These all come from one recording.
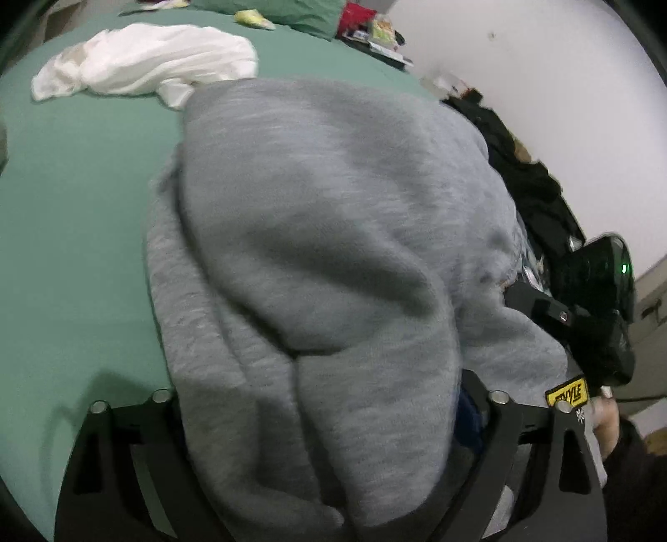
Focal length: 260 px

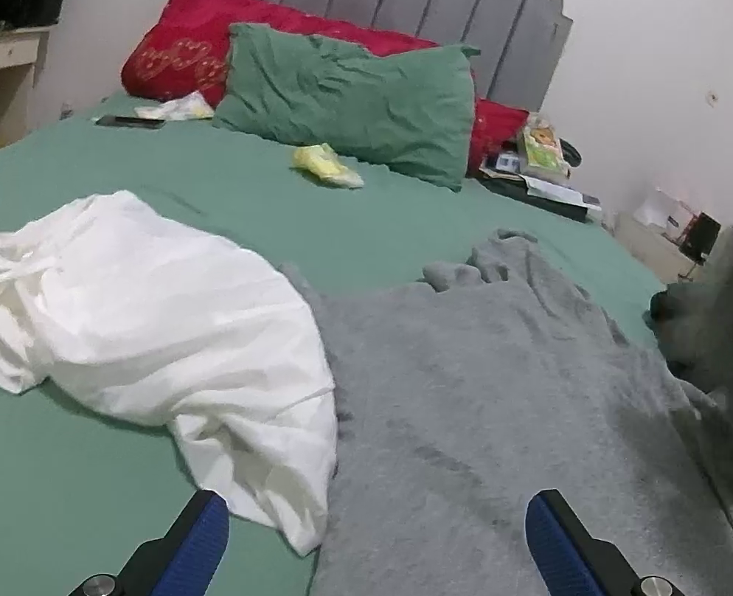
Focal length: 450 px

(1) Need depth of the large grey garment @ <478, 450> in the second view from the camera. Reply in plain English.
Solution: About 283 millimetres.
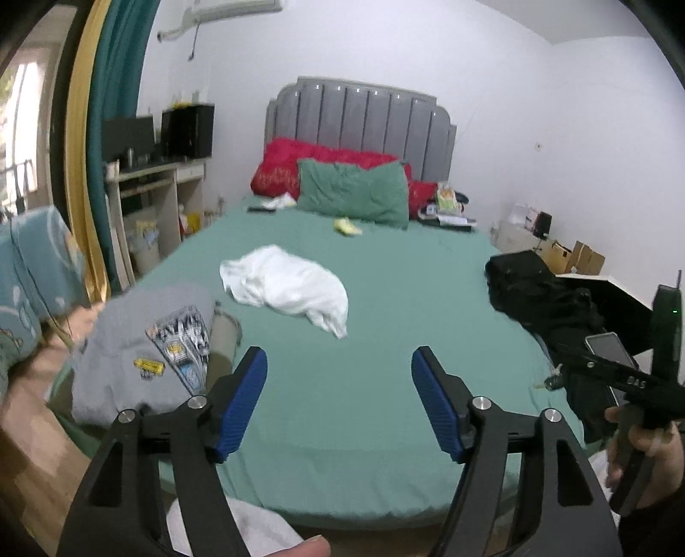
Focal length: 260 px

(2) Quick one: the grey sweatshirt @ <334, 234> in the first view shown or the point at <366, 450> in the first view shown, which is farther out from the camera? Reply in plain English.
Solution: The grey sweatshirt @ <334, 234> in the first view shown, I'd say.
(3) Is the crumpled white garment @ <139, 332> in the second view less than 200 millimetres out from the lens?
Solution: No.
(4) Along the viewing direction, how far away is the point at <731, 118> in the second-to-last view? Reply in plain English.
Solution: 1731 millimetres, roughly.
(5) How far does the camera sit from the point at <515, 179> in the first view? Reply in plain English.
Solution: The depth is 447 millimetres.
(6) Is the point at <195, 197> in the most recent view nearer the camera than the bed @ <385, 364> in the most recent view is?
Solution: No.
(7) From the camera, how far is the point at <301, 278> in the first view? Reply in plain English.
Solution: Estimated at 89 millimetres.
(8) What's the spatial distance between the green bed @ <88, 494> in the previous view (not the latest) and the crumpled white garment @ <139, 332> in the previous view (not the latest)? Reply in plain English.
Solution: approx 110 millimetres
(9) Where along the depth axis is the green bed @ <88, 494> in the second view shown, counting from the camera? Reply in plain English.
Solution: That's 197 millimetres.
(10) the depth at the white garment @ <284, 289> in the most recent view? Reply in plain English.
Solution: Close to 637 millimetres.
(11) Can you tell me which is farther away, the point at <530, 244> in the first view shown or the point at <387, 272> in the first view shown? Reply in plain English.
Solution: Probably the point at <530, 244> in the first view shown.
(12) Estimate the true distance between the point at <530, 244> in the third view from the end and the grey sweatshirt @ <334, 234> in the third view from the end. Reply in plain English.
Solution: I get 546 millimetres.
